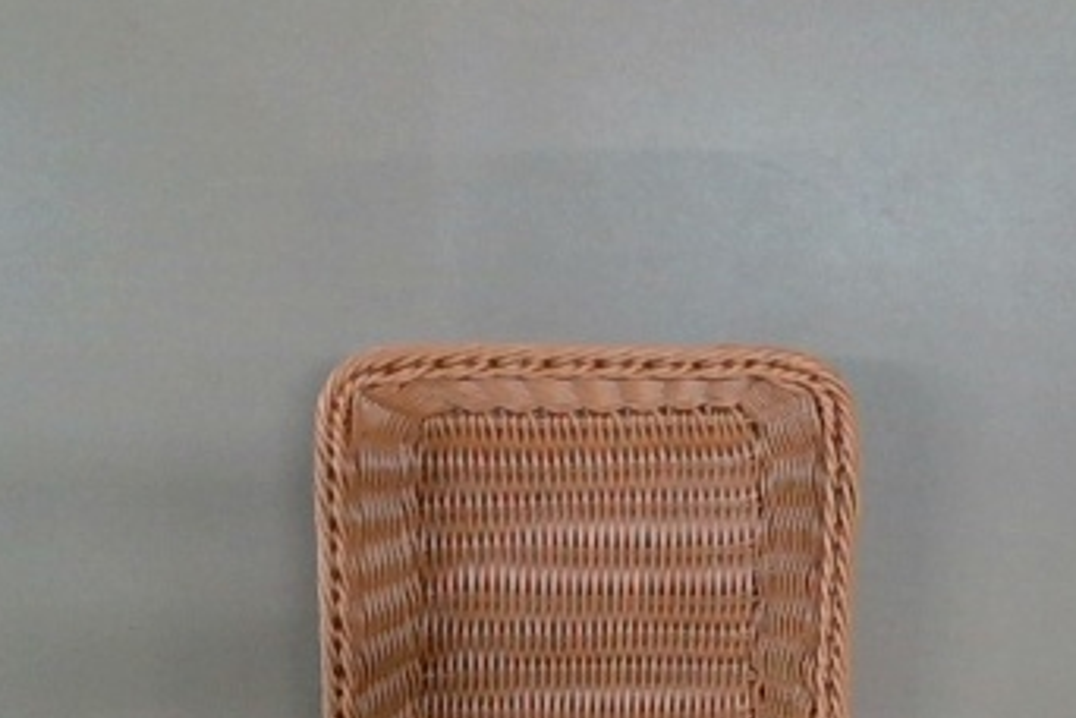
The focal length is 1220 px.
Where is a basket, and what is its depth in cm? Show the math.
Location: (589, 546)
Endpoints: (325, 697), (844, 697)
Span in pixels = 844 − 325 = 519 px
Actual span ≈ 24.1 cm
Distance = focal length × actual span ÷ span in pixels = 1220 × 24.1 ÷ 519 = 56.7 cm
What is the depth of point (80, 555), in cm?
60.8
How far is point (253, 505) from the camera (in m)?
0.608
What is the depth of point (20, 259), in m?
0.588
